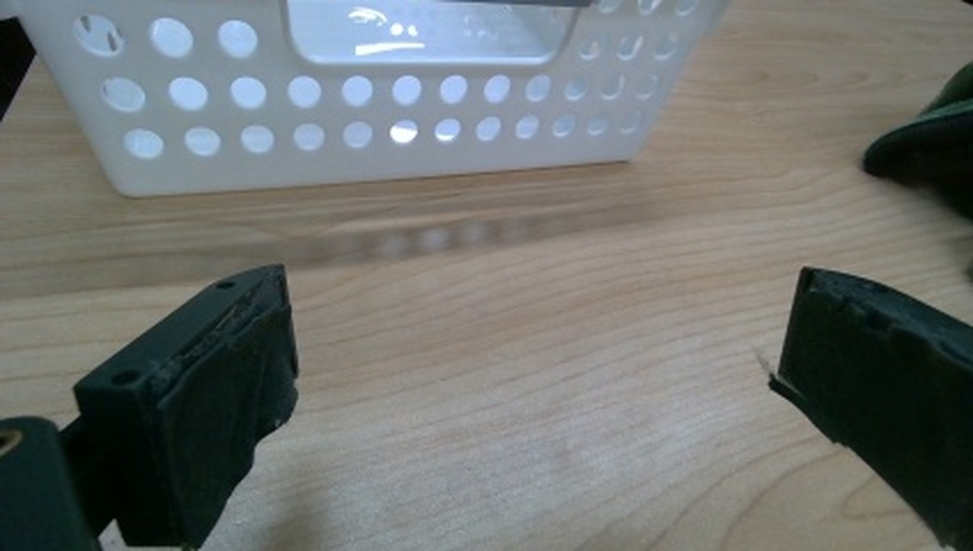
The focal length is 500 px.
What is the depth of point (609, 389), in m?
0.137
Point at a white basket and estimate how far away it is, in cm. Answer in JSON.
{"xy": [235, 95], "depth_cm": 13.8}
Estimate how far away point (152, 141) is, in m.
0.142
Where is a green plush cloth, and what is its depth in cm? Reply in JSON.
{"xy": [923, 152], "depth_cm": 23.9}
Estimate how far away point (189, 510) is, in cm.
6.1
